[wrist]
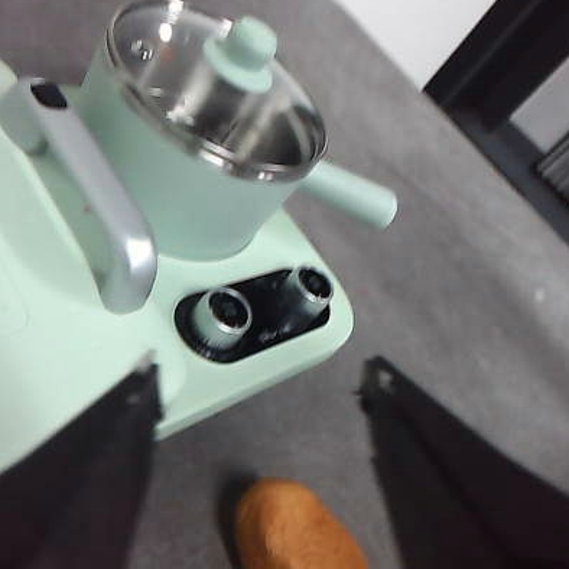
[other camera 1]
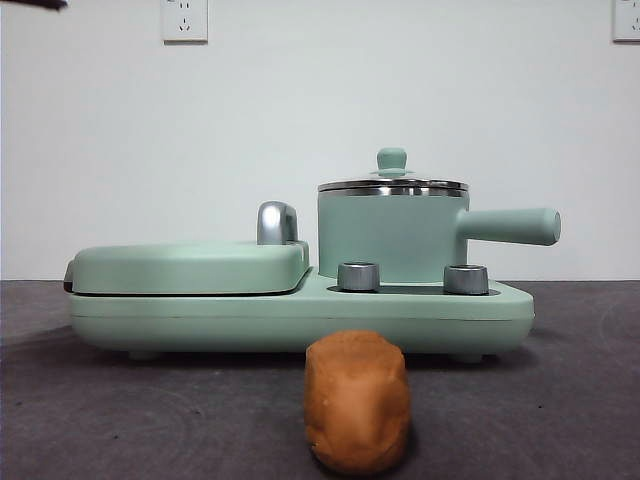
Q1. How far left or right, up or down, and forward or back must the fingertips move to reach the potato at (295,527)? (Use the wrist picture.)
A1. Right: 1.6 centimetres, then down: 21.1 centimetres, then forward: 17.3 centimetres

